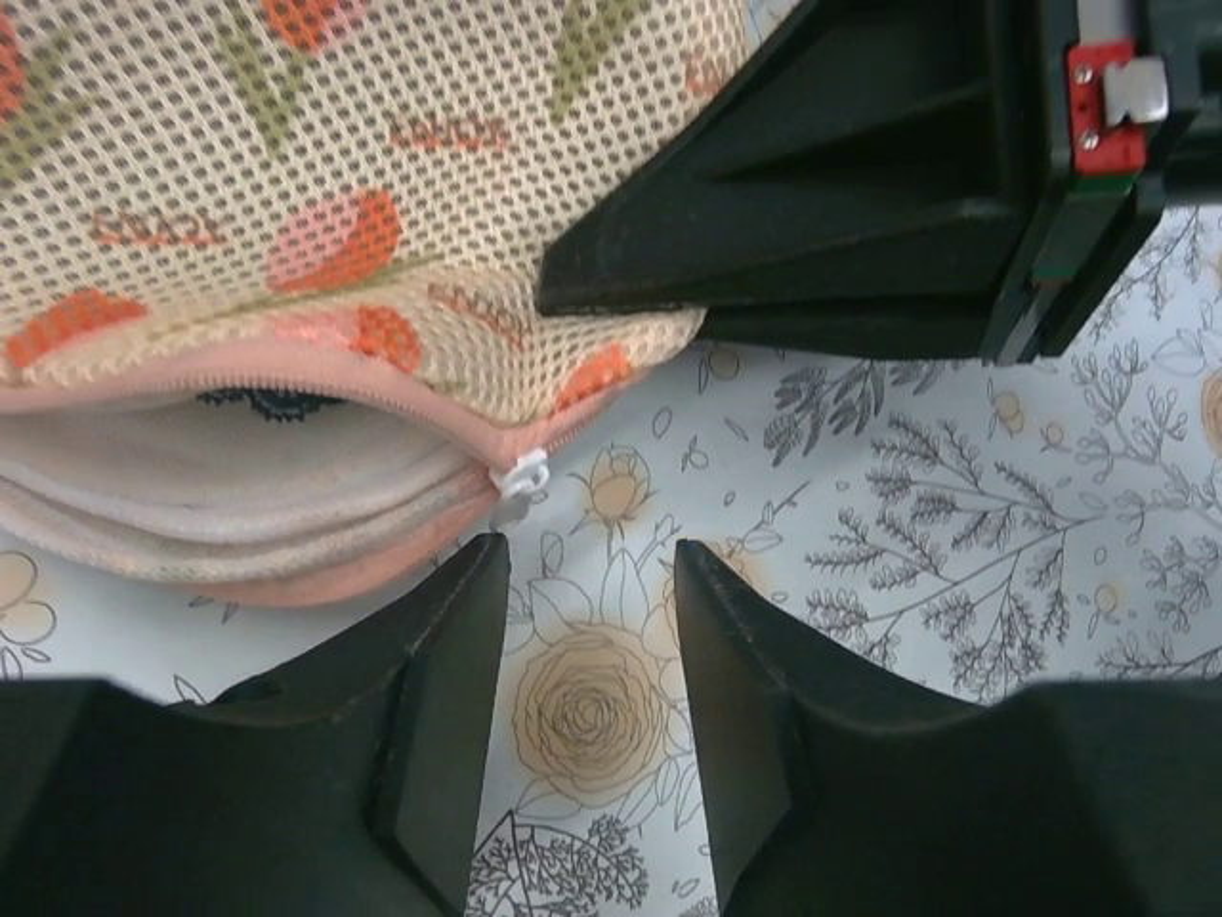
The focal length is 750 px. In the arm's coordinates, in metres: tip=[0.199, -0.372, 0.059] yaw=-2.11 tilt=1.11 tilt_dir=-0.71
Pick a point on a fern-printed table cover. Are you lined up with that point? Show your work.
Fern-printed table cover: pixel (995, 530)
Where the gripper would land if lowered straight down: (541, 567)
Offset right in the image ≈ 0.142 m
Offset up in the image ≈ 0.015 m
Image right, in the arm's axes = (cos(yaw), sin(yaw)) = (cos(-2.11), sin(-2.11)) = (-0.513, -0.858)
Image up, in the arm's axes = (-sin(yaw), cos(yaw)) = (0.858, -0.513)
Move = offset right × image right + offset up × image up = 0.142 × (-0.513, -0.858) + 0.015 × (0.858, -0.513) = (-0.060, -0.130) m
Goal = tip + move = (0.199, -0.372) + (-0.060, -0.130) = (0.139, -0.502) m
Length of the move = √((-0.060)² + (-0.130)²) = 0.143 m
Lined up (within 0.02 m)? 0.143 ≥ 0.02, so no
